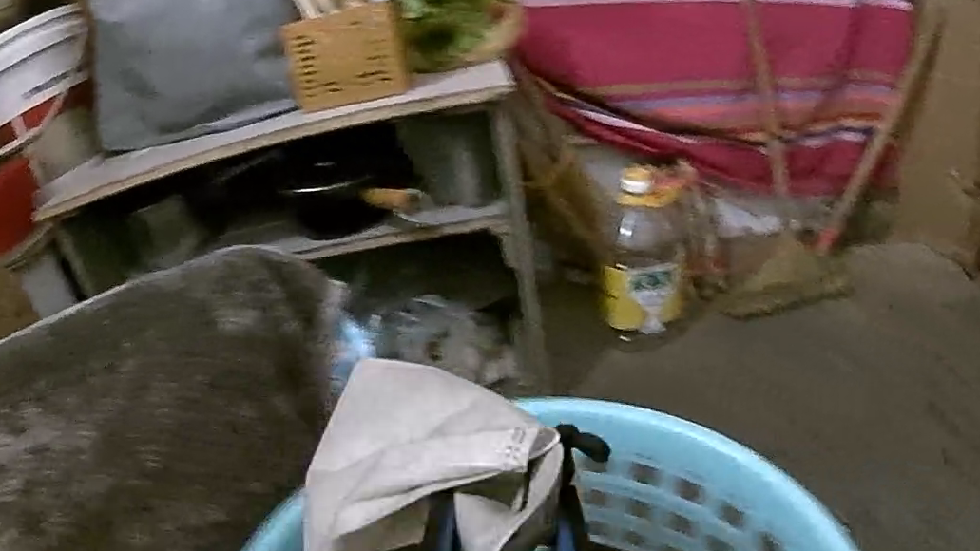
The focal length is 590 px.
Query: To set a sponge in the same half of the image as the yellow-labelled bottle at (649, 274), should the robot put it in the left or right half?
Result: right
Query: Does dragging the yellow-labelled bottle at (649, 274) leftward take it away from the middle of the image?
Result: no
